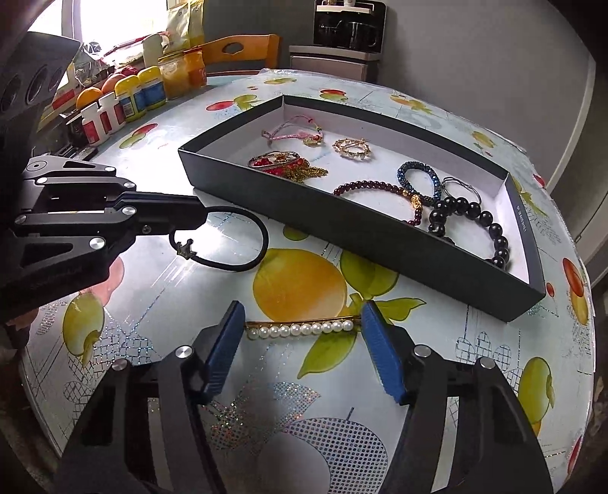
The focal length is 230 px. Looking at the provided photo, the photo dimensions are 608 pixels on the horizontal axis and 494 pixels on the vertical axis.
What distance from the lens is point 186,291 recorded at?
0.433ft

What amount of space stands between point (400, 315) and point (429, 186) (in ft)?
0.470

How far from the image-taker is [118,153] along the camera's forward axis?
0.263 metres

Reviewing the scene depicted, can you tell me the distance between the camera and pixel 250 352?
0.112 meters

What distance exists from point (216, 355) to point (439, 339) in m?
0.120

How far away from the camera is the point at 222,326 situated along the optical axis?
0.298ft

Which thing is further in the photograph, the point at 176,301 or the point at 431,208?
the point at 431,208

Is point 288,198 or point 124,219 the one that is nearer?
point 124,219

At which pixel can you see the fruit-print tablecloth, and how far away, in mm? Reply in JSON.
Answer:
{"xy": [298, 284], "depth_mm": 138}

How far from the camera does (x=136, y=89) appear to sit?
32.4 cm

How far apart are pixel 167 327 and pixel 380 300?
12.7cm

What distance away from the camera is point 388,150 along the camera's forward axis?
0.782 feet

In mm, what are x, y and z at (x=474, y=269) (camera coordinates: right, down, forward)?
(97, 12, 105)

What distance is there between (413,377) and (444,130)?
1.389ft

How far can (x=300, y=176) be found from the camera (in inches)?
7.69

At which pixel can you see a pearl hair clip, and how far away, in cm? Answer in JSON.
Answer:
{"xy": [300, 328], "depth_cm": 11.7}

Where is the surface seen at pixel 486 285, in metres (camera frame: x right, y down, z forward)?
(0.111, 0.022, 0.106)

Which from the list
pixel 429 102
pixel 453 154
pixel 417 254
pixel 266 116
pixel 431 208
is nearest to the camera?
pixel 417 254

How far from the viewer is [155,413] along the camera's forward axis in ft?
0.273
